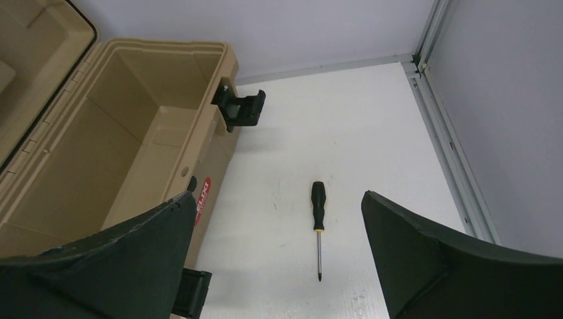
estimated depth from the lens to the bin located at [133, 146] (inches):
21.7
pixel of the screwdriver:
[319, 216]
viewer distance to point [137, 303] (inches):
3.5
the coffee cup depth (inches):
Not in view
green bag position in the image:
Can't see any green bag
